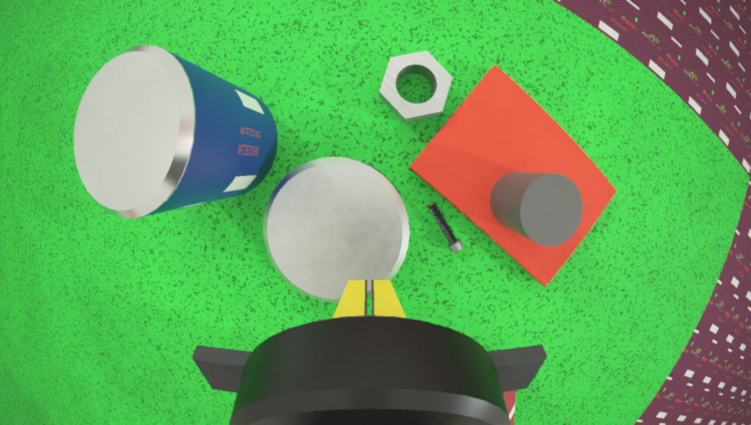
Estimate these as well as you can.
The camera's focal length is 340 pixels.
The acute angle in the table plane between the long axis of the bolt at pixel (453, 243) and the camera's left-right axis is 58°.
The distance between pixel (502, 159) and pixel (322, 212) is 11.4 cm.
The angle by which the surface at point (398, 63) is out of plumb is 89°.
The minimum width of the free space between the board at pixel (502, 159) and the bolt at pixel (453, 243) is 0.6 cm.
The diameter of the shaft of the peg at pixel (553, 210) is 3.7 cm.
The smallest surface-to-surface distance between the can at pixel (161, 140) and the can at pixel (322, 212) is 1.6 cm.
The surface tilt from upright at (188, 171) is 1°.
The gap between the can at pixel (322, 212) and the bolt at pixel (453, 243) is 1.4 cm.
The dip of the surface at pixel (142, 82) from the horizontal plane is 0°.
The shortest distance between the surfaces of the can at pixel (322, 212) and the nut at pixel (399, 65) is 3.4 cm.
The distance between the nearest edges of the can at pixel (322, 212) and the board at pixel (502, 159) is 1.4 cm.
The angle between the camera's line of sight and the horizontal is 82°.
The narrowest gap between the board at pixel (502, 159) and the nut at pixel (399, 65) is 0.7 cm.
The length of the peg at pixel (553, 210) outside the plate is 5.1 cm.
